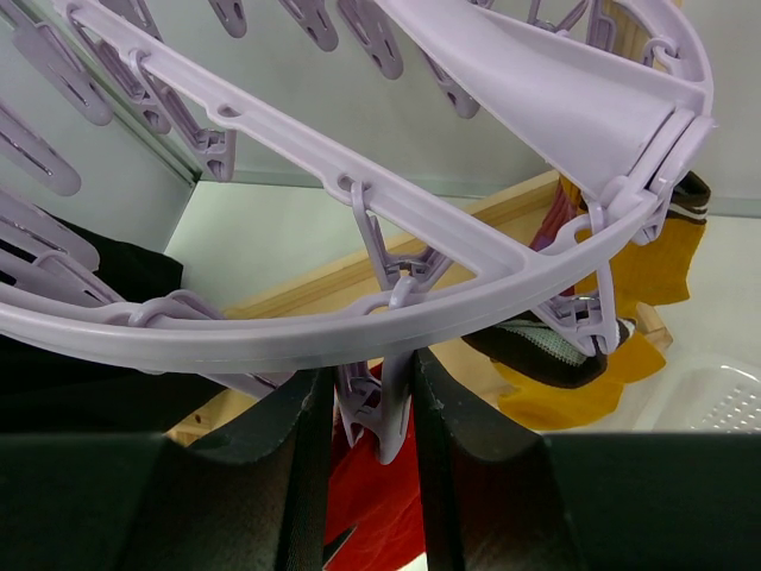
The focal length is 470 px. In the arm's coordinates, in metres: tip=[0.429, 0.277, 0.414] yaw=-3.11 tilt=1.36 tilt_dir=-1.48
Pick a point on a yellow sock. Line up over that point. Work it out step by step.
Yellow sock: pixel (564, 402)
Spot straight below the gripper: (488, 474)
Offset right in the picture ≈ 0.077 m
Offset up in the picture ≈ 0.043 m
Picture right, in the arm's axes = (cos(yaw), sin(yaw)) = (cos(-3.11), sin(-3.11)) = (-1.000, -0.032)
Picture up, in the arm's axes = (-sin(yaw), cos(yaw)) = (0.032, -1.000)
Move = offset right × picture right + offset up × picture up = 0.077 × (-1.000, -0.032) + 0.043 × (0.032, -1.000) = (-0.076, -0.045) m
Goal = tip + move = (0.429, 0.277) + (-0.076, -0.045) = (0.353, 0.232) m
Length of the move = √((-0.076)² + (-0.045)²) = 0.088 m
Lined up before moving (within 0.02 m)? 0.088 ≥ 0.02, so no
